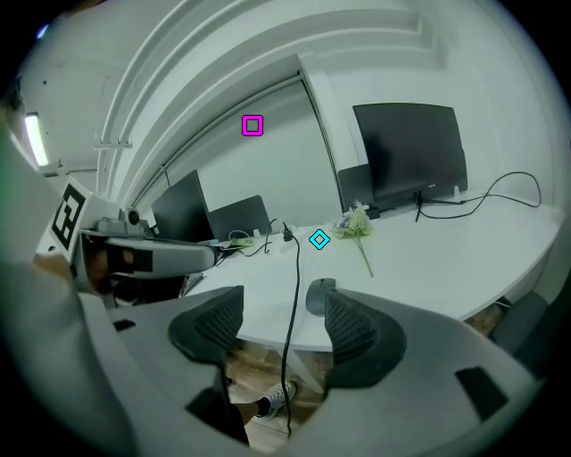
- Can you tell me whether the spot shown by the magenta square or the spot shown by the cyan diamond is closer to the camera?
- The spot shown by the cyan diamond is in front.
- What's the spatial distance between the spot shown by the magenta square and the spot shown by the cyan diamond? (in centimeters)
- I'd say 94.3 centimetres.
